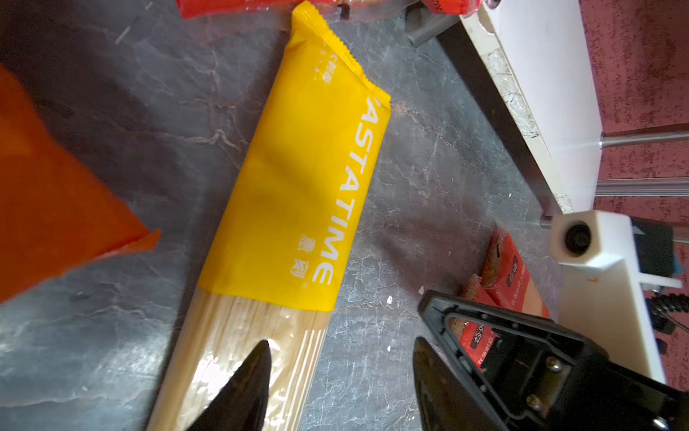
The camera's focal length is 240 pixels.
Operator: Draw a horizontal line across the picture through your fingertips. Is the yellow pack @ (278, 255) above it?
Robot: yes
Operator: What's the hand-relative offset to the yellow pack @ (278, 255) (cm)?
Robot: left: 3.3 centimeters, up: 0.9 centimeters, forward: 4.9 centimeters
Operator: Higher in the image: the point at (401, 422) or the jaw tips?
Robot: the jaw tips
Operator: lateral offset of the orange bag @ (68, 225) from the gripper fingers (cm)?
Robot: left: 7.3 centimeters
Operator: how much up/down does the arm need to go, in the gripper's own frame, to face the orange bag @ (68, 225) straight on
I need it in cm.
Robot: up: 5.6 centimeters
